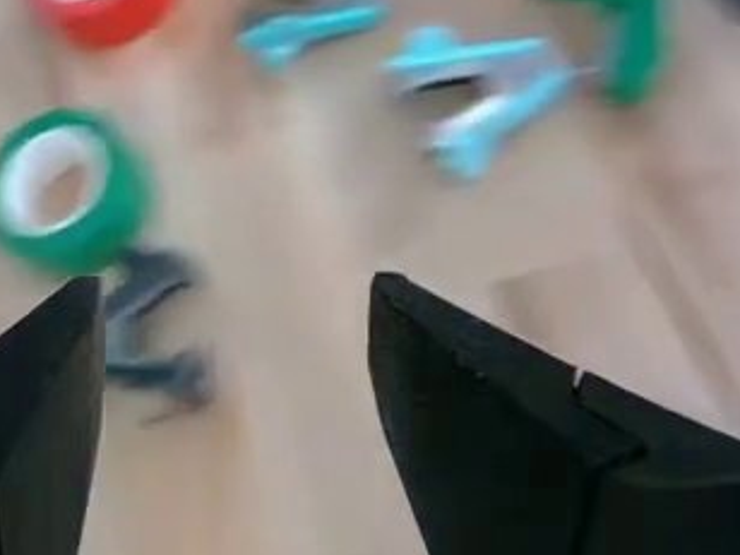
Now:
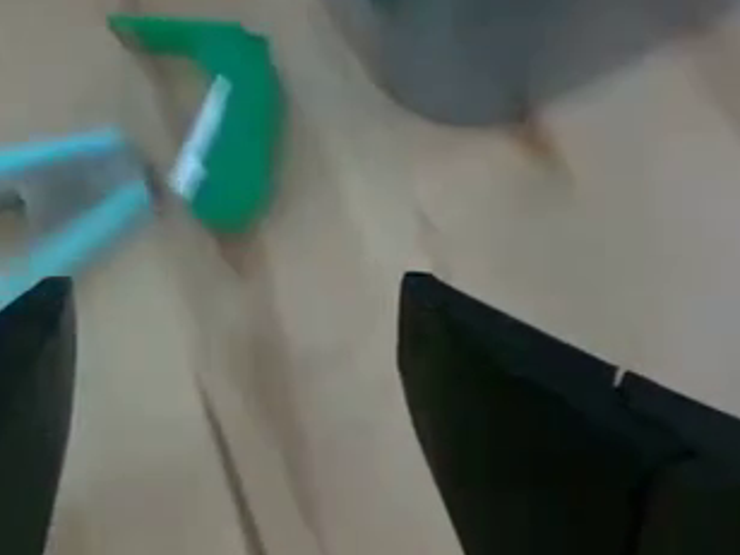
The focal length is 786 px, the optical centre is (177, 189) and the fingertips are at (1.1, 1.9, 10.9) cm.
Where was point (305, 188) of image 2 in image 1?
[682, 75]
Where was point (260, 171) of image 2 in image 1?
[652, 64]
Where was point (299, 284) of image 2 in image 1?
[686, 135]
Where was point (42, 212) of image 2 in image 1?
[503, 87]
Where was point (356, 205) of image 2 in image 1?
[726, 85]
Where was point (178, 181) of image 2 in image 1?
[592, 68]
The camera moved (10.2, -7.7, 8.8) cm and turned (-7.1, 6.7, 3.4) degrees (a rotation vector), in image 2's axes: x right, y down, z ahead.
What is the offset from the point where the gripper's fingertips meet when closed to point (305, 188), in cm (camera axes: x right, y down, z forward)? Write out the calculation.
Match in image 1: (682, 75)
Lens distortion: small
Corrected for the turn = (682, 75) rotated by (7.1, -6.7, -3.4) degrees = (562, -42)
Disparity in x = 562 − 305 = 257 px
Pixels from centre = 562 − 177 = 385 px
Depth = (focal length × move right − pixels from centre × move ahead) ÷ disparity = (786 × 10.2 − 385 × 8.8) ÷ 257 = (8017.2 − 3388) ÷ 257 = 4629.2 ÷ 257 = 18.0 cm
Right of the camera = (x − centre x) × depth ÷ focal length = (305 − 177) × 18.0 ÷ 786 = 2.9 cm
Down from the camera = (y − centre y) × depth ÷ focal length = (188 − 189) × 18.0 ÷ 786 = 0.0 cm
Offset = (right, down, depth) − fingertips = (2.9, 0.0, 18.0) − (1.1, 1.9, 10.9) = (1.8, -1.9, 7.1) cm
If I closed now, would that point be between the fingertips? no
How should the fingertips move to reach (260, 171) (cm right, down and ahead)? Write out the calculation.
Match in image 1: (652, 64)
Lens distortion: small
Corrected for the turn = (652, 64) rotated by (7.1, -6.7, -3.4) degrees = (535, -52)
Disparity in x = 535 − 260 = 275 px
Pixels from centre = 535 − 177 = 358 px
Depth = (focal length × move right − pixels from centre × move ahead) ÷ disparity = (786 × 10.2 − 358 × 8.8) ÷ 275 = (8017.2 − 3150.4) ÷ 275 = 4866.8 ÷ 275 = 17.7 cm
Right of the camera = (x − centre x) × depth ÷ focal length = (260 − 177) × 17.7 ÷ 786 = 1.9 cm
Down from the camera = (y − centre y) × depth ÷ focal length = (171 − 189) × 17.7 ÷ 786 = -0.4 cm
Offset = (right, down, depth) − fingertips = (1.9, -0.4, 17.7) − (1.1, 1.9, 10.9) = (0.8, -2.3, 6.8) cm
If I closed now, would that point be between the fingertips? no
